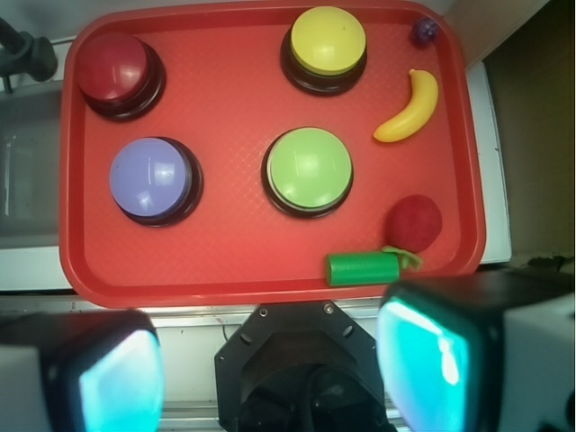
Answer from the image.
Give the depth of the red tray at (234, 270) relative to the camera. 28.7cm
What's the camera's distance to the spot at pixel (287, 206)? 26.5cm
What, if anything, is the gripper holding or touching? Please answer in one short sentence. The gripper does not appear to be holding anything.
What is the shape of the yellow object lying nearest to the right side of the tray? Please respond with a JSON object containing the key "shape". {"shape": "curved, like a banana"}
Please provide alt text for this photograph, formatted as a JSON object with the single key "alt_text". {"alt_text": "Overhead view of a tray holding several domed buttons and a few small toy-like objects, with parts of a robotic gripper visible at the bottom."}
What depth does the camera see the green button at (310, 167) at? 25.6cm
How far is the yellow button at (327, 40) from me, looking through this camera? 27.0cm
